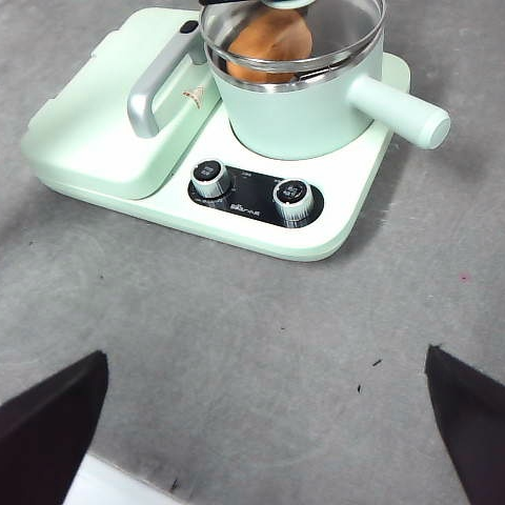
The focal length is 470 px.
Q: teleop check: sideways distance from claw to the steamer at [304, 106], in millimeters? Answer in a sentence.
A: I need to move sideways to line up with the steamer at [304, 106], and the move is 32 millimeters right.
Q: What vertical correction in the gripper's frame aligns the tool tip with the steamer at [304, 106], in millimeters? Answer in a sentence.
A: In the end effector's frame, the vertical correction needed to align with the steamer at [304, 106] is 41 millimeters up.
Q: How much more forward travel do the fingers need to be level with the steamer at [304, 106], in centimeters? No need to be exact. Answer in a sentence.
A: Along the tool axis, the steamer at [304, 106] sits beyond the tool tip by 30 centimeters.
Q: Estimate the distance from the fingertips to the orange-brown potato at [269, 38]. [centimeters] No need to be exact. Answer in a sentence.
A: The Euclidean distance from the gripper fingertips to the orange-brown potato at [269, 38] is 36 centimeters.
